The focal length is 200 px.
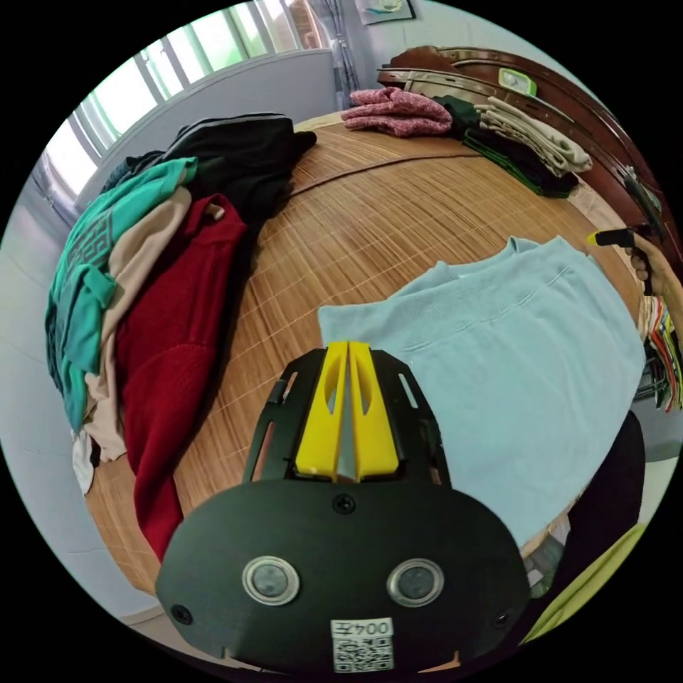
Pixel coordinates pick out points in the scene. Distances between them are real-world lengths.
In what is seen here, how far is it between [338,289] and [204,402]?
0.255 m

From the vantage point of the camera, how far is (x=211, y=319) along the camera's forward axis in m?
0.232

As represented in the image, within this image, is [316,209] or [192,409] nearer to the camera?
[192,409]

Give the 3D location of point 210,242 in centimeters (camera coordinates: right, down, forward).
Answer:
(-20.6, -16.3, 24.6)

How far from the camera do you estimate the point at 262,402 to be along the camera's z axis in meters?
0.237

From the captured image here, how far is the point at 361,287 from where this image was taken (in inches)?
10.58

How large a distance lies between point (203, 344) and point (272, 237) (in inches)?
9.25

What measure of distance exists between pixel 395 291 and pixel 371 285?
3.4cm

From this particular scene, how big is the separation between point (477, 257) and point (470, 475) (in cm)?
30.6

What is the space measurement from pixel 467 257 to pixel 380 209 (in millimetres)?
177

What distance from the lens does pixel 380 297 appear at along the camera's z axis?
0.259 m

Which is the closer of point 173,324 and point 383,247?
point 173,324

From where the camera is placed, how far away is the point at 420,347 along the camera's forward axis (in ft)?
0.696

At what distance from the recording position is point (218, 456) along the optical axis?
0.717 ft

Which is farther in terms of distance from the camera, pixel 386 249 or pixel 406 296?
pixel 386 249

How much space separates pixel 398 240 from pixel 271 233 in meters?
0.235

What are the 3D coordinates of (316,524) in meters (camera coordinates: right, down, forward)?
(-0.007, 0.047, 0.041)

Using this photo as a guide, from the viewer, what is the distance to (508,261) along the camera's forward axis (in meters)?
0.227

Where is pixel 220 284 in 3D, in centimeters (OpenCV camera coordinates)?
(-17.3, -8.9, 24.3)

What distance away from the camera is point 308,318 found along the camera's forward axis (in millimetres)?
265

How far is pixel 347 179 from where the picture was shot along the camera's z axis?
1.192 feet
